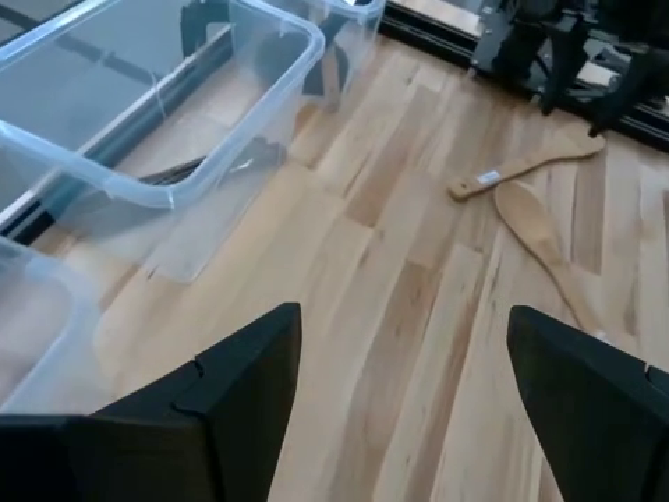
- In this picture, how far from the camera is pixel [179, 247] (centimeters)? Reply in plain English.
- The distance from the camera to pixel [179, 247] is 39.7 centimeters.
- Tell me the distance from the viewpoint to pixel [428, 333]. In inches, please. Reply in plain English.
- The range from the camera to pixel [428, 333] is 17.2 inches.
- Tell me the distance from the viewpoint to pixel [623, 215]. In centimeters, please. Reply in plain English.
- Pixel [623, 215] is at a depth of 58.4 centimeters.
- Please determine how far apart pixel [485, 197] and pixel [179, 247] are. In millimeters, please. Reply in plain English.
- From pixel [485, 197] to pixel [179, 247] it is 369 millimeters.
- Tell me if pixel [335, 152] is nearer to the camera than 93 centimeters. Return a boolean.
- True
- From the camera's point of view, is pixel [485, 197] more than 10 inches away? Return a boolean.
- True
